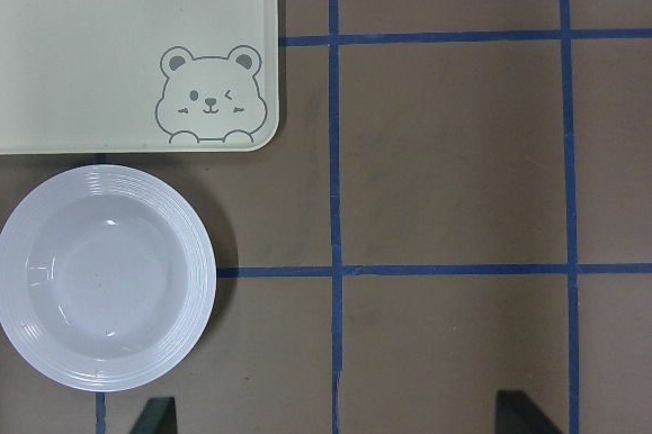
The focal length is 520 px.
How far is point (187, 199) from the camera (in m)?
0.539
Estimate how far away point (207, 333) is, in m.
0.537
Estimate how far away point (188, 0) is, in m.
0.540
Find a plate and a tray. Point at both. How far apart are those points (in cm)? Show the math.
Plate: pixel (105, 270), depth ≈ 53.6 cm
Tray: pixel (70, 48), depth ≈ 54.2 cm
Offset across the image ≈ 23.4 cm
Depth offset = 54.2 - 53.6 = 0.6 cm
Total distance = √(offset across the image² + depth offset²) = √(23.4² + 0.6²) = 23.4 cm
